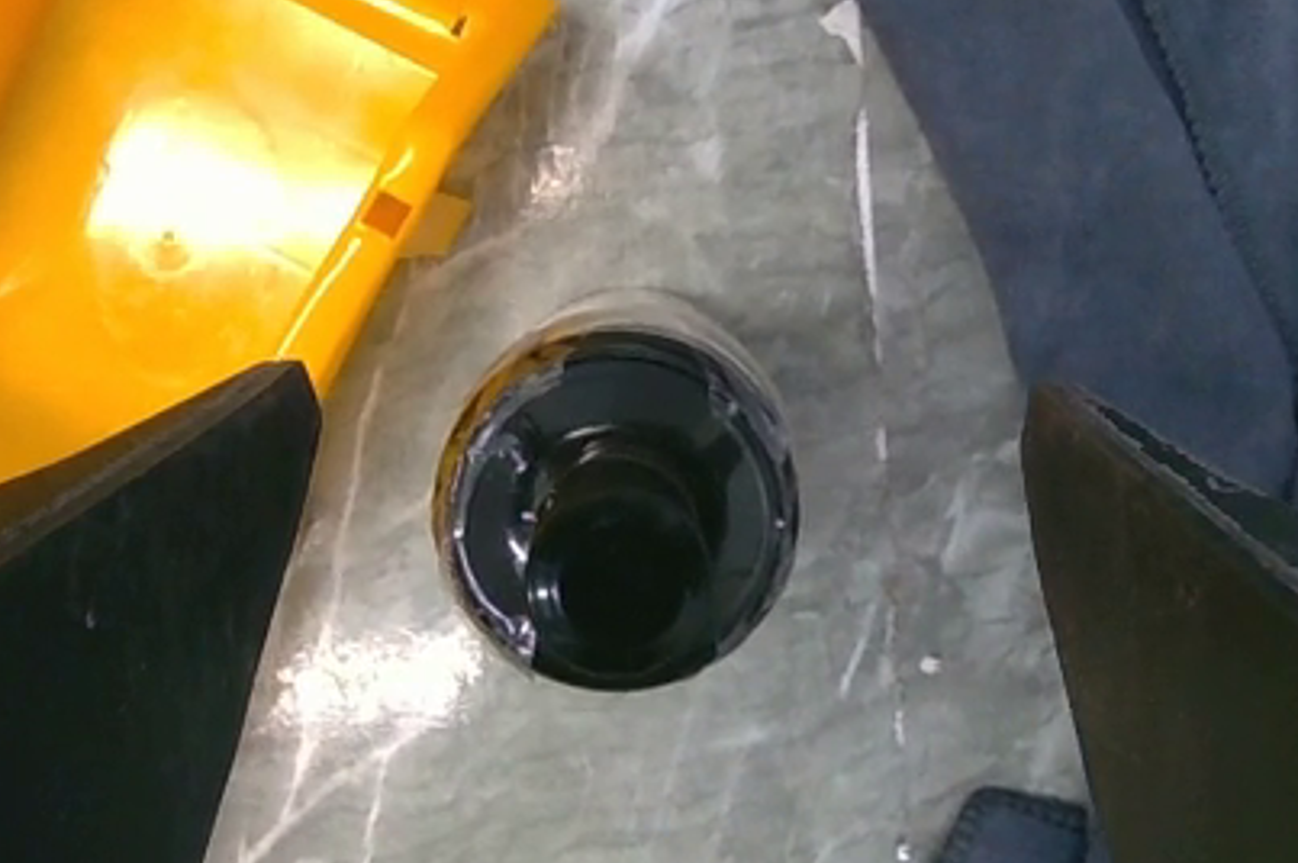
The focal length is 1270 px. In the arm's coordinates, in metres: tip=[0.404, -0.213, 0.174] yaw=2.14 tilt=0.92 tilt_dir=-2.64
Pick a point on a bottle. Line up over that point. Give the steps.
Bottle: at (616, 494)
Where the gripper would land: (656, 378)
Error right in the picture ≈ -0.006 m
Error up in the picture ≈ -0.015 m
Picture right, in the arm's axes = (cos(yaw), sin(yaw)) = (cos(2.14), sin(2.14)) = (-0.539, 0.842)
Picture up, in the arm's axes = (-sin(yaw), cos(yaw)) = (-0.842, -0.539)
Move = error right * picture right + error up * picture up = -0.006 * (-0.539, 0.842) + (-0.015) * (-0.842, -0.539) = (0.016, 0.003) m
Target = tip + move = (0.404, -0.213) + (0.016, 0.003) = (0.420, -0.210) m
Length of the move = sqrt(0.016^2 + 0.003^2) = 0.016 m
Lined up to begin with (within 0.02 m)? 0.016 < 0.02, so yes
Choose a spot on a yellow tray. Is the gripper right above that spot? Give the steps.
Yellow tray: at (82, 107)
Where the gripper would land: (656, 378)
Error right in the picture ≈ -0.133 m
Error up in the picture ≈ 0.055 m
Picture right, in the arm's axes = (cos(yaw), sin(yaw)) = (cos(2.14), sin(2.14)) = (-0.539, 0.842)
Picture up, in the arm's axes = (-sin(yaw), cos(yaw)) = (-0.842, -0.539)
Move = error right * picture right + error up * picture up = -0.133 * (-0.539, 0.842) + 0.055 * (-0.842, -0.539) = (0.025, -0.142) m
Target = tip + move = (0.404, -0.213) + (0.025, -0.142) = (0.429, -0.355) m
Length of the move = sqrt(0.025^2 + (-0.142)^2) = 0.144 m
Lined up (within 0.02 m)? 0.144 >= 0.02, so no
